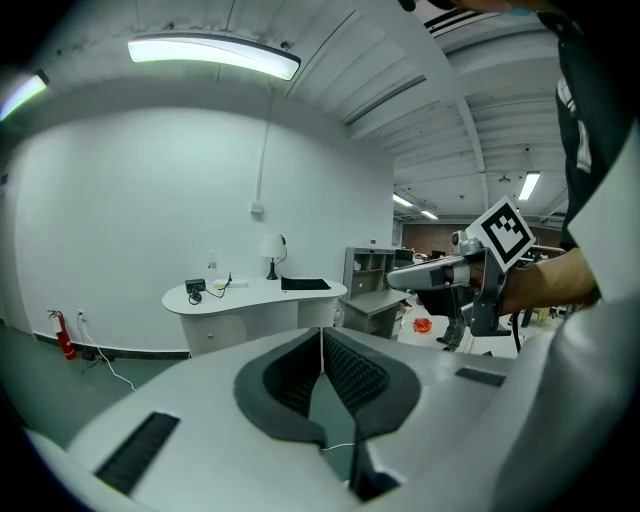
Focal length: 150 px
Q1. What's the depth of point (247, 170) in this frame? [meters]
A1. 1.05

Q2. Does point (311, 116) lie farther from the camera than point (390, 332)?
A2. No.

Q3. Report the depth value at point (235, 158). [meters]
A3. 0.98

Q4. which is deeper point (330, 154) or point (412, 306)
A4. point (412, 306)

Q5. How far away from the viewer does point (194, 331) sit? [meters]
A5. 0.58

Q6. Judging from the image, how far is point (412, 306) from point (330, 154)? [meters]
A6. 2.06

